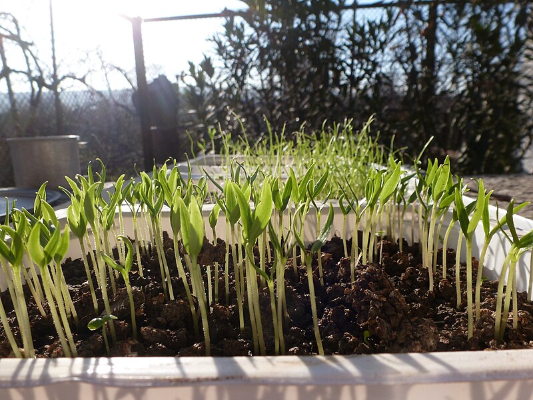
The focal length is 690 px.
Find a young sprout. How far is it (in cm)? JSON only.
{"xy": [249, 241], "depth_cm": 29.5}
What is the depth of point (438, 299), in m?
0.384
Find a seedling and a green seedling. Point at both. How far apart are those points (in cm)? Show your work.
Seedling: pixel (126, 277), depth ~ 31.9 cm
Green seedling: pixel (194, 251), depth ~ 29.6 cm
Offset in the image plane ~ 3.7 cm
Depth offset = 31.9 - 29.6 = 2.3 cm
Total distance = sqrt(offset in the image plane**2 + depth offset**2) = sqrt(3.7**2 + 2.3**2) = 4.4 cm
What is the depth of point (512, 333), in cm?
32.4
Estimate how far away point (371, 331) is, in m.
0.328
